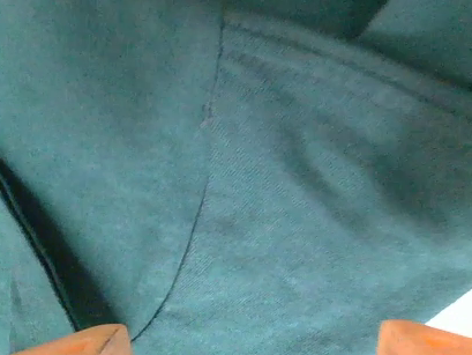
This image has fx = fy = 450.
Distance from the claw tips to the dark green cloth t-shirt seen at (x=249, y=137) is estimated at 0.050 m.
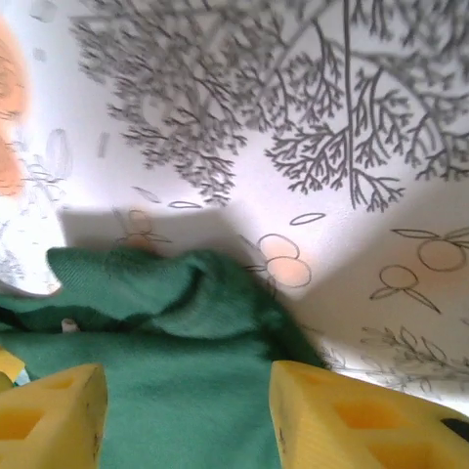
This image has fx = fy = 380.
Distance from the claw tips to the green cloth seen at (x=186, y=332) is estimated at 0.022 m.
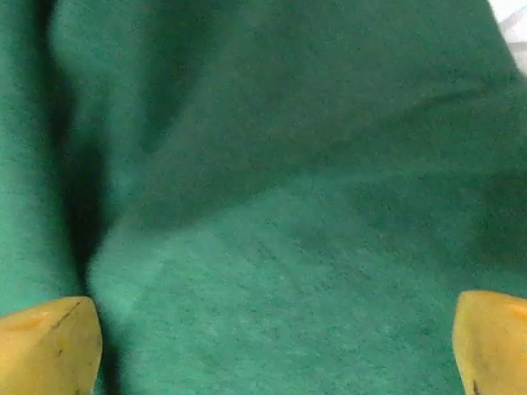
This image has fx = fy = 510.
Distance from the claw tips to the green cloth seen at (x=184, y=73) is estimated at 0.056 m.
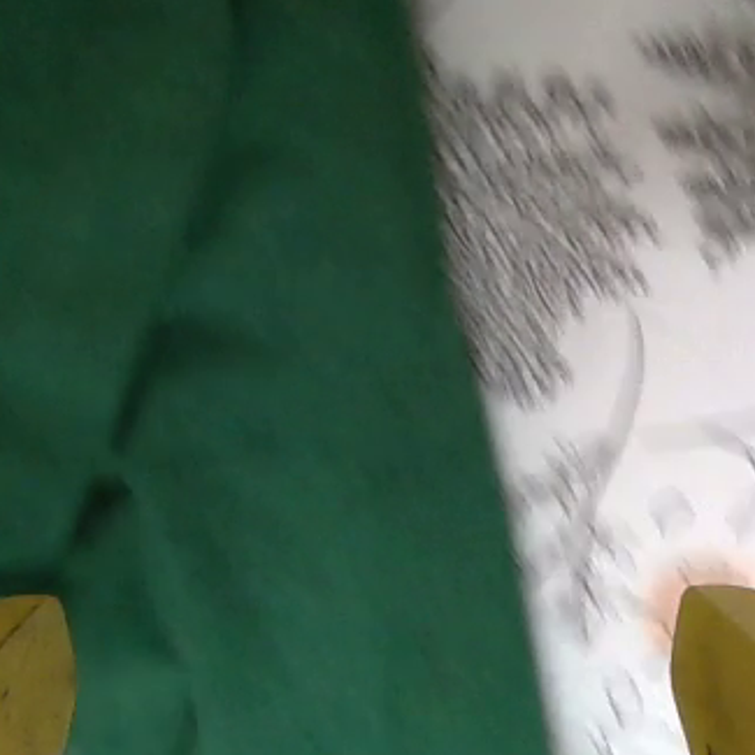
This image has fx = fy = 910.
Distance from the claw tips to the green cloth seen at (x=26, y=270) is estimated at 0.092 m.
